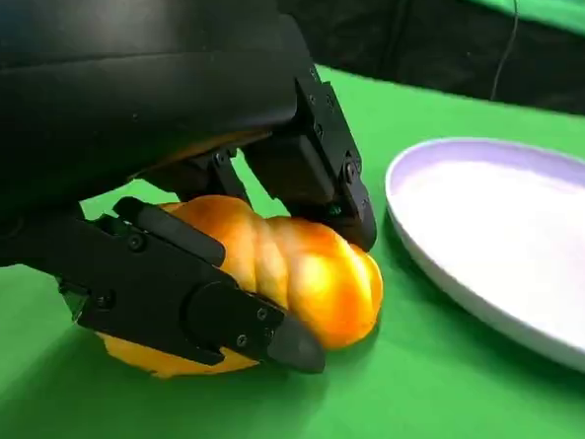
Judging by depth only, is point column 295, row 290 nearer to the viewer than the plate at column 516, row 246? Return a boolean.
true

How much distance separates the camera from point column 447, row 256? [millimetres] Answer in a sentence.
Point column 447, row 256 is at a depth of 186 millimetres.

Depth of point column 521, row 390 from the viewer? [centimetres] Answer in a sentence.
The estimated depth of point column 521, row 390 from the camera is 13.3 centimetres.

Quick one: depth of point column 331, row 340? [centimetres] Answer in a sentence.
The distance between the lens and point column 331, row 340 is 12.6 centimetres.

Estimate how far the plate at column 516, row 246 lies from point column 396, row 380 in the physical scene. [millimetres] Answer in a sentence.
The distance from point column 396, row 380 to the plate at column 516, row 246 is 112 millimetres.

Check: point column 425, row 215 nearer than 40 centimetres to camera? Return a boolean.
true

